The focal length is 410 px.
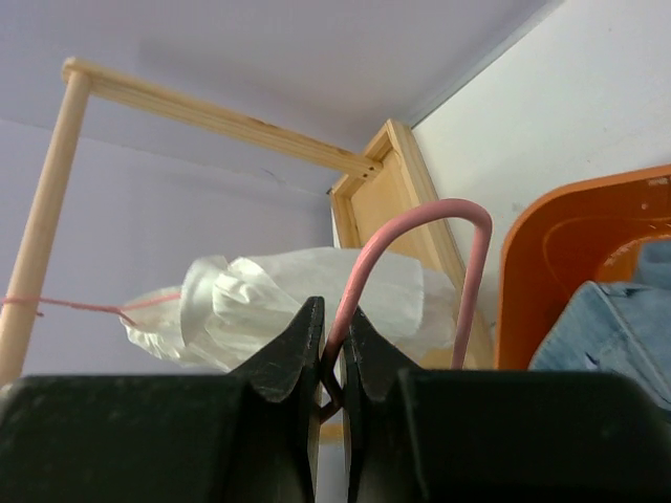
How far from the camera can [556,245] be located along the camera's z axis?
410 millimetres

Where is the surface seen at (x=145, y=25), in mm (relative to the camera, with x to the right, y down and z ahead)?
(-287, -342, 622)

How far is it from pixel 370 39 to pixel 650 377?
60.7 cm

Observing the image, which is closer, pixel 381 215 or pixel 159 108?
pixel 159 108

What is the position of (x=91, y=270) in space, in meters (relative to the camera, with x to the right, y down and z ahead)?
(-0.443, 0.038, 0.751)

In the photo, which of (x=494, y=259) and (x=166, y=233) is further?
(x=166, y=233)

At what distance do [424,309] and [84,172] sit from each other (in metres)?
0.74

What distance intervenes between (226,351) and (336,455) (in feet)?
1.74

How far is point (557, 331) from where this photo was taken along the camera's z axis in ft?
1.13

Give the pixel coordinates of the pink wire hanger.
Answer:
(478, 262)

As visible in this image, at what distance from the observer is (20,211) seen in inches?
28.39

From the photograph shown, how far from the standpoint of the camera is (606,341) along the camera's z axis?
288 millimetres

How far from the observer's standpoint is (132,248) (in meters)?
0.80

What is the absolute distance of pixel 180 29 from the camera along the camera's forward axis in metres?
0.63

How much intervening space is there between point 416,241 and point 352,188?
257 mm

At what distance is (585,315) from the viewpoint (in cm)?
29.9

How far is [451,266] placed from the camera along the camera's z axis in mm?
644

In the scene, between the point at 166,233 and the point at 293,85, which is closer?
the point at 293,85
